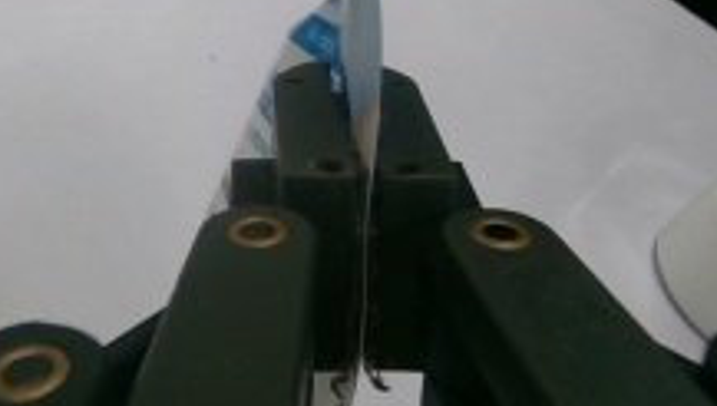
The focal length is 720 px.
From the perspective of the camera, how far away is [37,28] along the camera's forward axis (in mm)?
296

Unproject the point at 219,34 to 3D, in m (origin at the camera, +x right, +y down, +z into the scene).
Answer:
(-0.067, -0.081, 0.335)

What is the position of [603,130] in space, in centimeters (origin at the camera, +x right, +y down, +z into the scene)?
(12.9, -4.0, 39.4)

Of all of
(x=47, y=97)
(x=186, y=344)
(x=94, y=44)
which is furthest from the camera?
(x=94, y=44)

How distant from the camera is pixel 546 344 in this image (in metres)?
0.065

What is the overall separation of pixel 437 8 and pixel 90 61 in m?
0.209

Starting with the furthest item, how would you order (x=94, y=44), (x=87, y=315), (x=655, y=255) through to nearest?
(x=655, y=255), (x=94, y=44), (x=87, y=315)

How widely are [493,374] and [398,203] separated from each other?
27mm

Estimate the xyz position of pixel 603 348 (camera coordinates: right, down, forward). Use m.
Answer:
(0.021, 0.012, 0.065)

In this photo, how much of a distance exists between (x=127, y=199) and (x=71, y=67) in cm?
7.2

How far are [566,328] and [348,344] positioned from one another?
0.033 m

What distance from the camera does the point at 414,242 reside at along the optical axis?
0.294 ft

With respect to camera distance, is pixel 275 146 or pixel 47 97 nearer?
pixel 275 146

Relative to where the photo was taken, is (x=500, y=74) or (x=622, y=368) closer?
(x=622, y=368)

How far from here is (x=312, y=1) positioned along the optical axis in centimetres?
37.7

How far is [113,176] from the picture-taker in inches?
10.34

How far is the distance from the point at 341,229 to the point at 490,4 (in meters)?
0.382

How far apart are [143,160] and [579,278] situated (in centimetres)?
22.5

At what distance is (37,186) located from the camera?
24.8 centimetres

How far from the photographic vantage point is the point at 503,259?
0.077m

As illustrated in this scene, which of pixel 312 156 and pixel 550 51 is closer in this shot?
pixel 312 156

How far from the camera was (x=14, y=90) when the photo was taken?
270 mm

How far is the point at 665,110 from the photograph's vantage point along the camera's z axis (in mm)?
429
